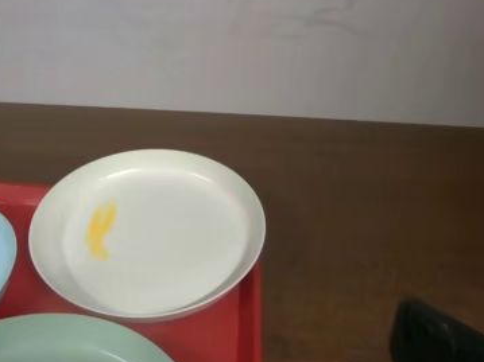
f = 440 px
Question: If the white plate located at [147, 265] were pushed directly away from the centre of the photo, which way would it move in the image, left or right?
a: right
b: left
Answer: b

Question: Measured horizontally, which side edge of the photo is a shorter distance from the white plate located at [147, 265]: right or left?
a: left
b: right
Answer: a

